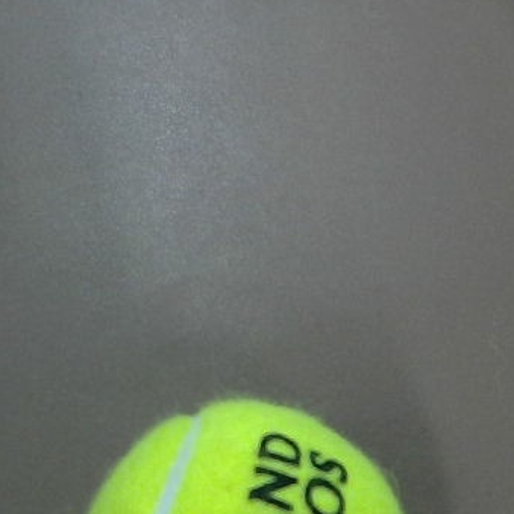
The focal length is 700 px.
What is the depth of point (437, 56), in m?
0.24
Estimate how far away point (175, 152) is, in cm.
21.8
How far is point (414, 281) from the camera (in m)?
0.21
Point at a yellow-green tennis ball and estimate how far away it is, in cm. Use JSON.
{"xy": [241, 479], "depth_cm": 12.9}
